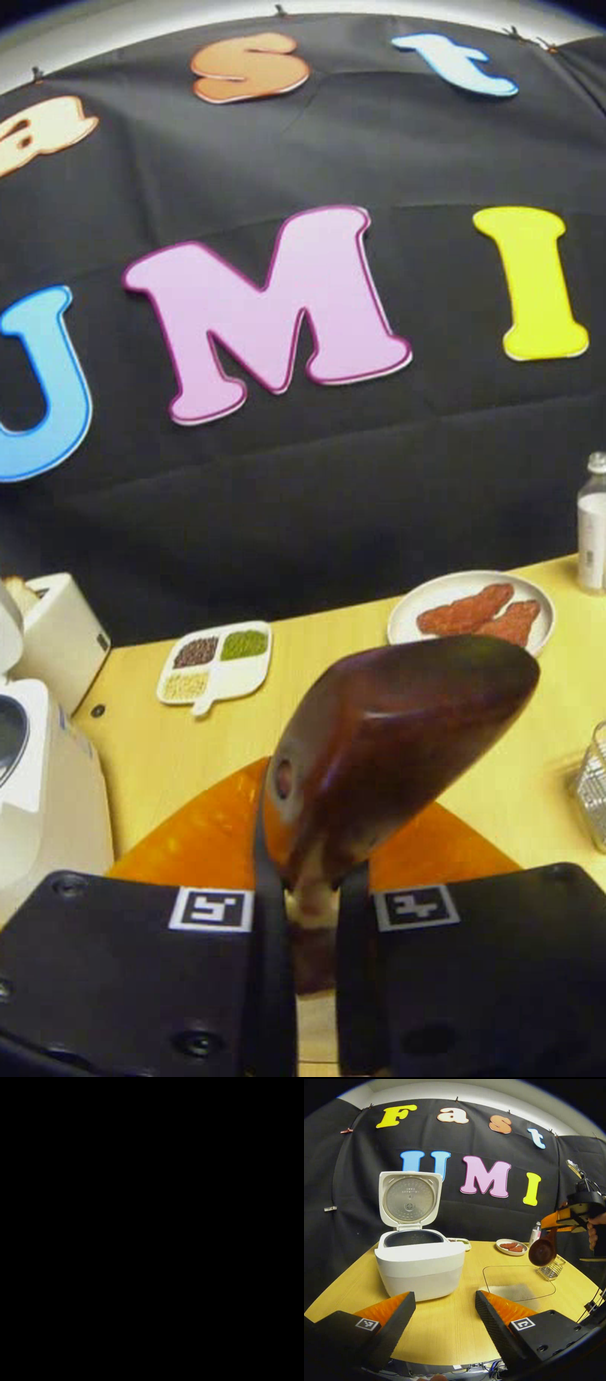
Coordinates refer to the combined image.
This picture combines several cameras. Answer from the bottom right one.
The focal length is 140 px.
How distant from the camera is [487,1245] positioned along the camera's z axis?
32.29 inches

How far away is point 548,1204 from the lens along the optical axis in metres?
0.94

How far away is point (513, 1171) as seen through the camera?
826 millimetres

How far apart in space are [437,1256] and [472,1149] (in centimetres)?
84.7

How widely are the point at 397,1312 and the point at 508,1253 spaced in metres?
0.72

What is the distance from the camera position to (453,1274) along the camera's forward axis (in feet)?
1.05

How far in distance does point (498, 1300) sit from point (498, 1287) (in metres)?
0.36

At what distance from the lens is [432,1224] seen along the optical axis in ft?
2.84

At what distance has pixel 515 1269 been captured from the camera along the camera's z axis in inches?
21.76

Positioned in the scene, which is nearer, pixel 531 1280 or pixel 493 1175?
pixel 531 1280

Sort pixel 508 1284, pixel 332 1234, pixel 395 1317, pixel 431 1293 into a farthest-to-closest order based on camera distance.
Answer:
1. pixel 332 1234
2. pixel 508 1284
3. pixel 431 1293
4. pixel 395 1317

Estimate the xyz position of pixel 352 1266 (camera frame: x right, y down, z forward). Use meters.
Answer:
(-0.432, 0.176, 0.424)

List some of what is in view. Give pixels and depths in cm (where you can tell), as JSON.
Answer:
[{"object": "wooden table", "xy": [446, 1331], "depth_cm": 23.8}, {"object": "white rice cooker", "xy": [418, 1263], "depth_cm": 26.8}, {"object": "wire chopstick holder", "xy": [551, 1269]}, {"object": "transparent mat", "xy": [517, 1282]}, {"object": "dark wooden spoon", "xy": [543, 1251]}]

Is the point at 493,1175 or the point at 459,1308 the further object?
the point at 493,1175

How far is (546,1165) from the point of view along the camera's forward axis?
84.0 cm

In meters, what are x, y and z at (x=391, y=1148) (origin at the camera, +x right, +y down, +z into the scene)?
(-0.407, -0.632, 0.662)

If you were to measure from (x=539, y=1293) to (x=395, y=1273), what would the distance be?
1.638 ft

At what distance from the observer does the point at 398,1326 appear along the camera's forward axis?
0.251 ft
